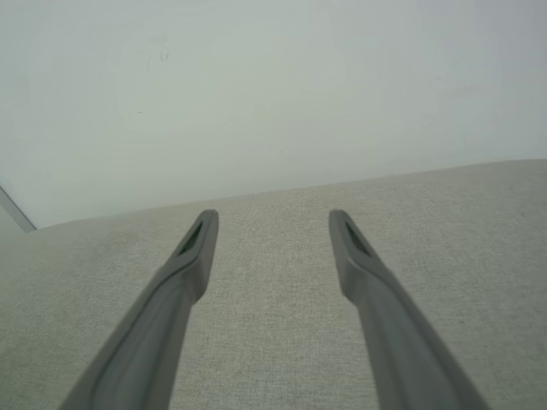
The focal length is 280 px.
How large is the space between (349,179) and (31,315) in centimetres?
58.7

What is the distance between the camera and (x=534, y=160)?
16.15 inches

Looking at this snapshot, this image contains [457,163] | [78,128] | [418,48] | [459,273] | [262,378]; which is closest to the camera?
[262,378]

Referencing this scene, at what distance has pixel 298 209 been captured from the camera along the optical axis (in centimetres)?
40.3

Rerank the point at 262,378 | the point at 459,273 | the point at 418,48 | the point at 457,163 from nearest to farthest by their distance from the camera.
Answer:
the point at 262,378 < the point at 459,273 < the point at 418,48 < the point at 457,163

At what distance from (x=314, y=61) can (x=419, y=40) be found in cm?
18.0

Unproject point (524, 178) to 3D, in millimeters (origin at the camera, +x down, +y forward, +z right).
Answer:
(-35, 359, 331)

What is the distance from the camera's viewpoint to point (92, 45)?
0.535 metres

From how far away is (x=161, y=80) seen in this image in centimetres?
55.6

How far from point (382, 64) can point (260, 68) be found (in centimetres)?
22.2

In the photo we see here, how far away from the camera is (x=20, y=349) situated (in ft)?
0.962

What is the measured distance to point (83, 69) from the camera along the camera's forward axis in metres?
0.563

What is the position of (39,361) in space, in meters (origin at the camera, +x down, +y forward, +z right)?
(0.164, 0.274, -0.244)

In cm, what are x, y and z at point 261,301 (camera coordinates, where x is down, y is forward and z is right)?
(9.5, 27.5, -1.2)

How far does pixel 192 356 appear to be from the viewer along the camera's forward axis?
243mm

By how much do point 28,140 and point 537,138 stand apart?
3.771ft

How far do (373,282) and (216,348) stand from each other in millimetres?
215

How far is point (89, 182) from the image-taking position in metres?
0.725

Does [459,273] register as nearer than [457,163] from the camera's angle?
Yes

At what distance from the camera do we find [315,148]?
0.592m

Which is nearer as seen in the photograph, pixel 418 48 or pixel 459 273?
pixel 459 273

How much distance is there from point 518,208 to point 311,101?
14.64 inches

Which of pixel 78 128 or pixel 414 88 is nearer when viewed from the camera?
pixel 414 88
